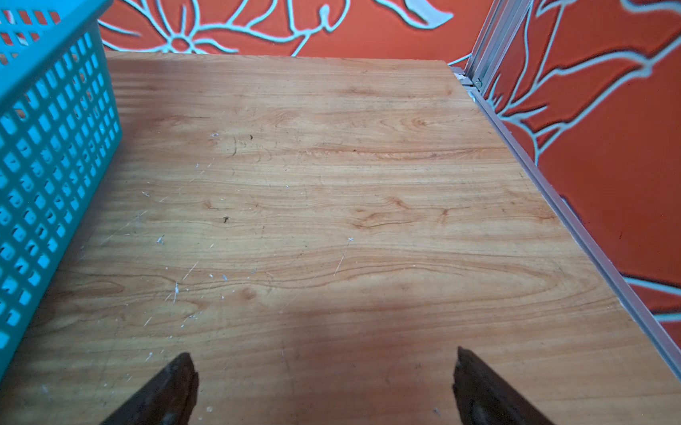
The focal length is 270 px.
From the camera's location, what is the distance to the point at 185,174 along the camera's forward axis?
23.1 cm

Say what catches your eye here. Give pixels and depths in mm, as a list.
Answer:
- teal perforated basket [13, 167]: 130 mm

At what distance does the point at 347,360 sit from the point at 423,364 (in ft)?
0.150

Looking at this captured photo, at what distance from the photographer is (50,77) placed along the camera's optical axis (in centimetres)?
14.8

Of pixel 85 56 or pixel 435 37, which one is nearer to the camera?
pixel 85 56

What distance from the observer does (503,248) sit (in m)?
0.222

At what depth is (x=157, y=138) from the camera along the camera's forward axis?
0.255 m

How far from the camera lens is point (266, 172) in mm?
243

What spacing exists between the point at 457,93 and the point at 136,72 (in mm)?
416

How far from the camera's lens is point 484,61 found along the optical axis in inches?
17.05

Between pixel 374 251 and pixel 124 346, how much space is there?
167 millimetres

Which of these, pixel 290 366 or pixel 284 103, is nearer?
pixel 290 366

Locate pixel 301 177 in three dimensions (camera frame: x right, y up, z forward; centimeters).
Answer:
(-3.6, 3.0, 24.4)

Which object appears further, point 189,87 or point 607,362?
point 189,87

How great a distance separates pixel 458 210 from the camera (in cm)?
24.2

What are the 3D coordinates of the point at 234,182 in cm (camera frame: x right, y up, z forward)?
(-9.4, 2.5, 23.2)

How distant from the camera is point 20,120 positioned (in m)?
0.129

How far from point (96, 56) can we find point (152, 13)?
22.8 cm
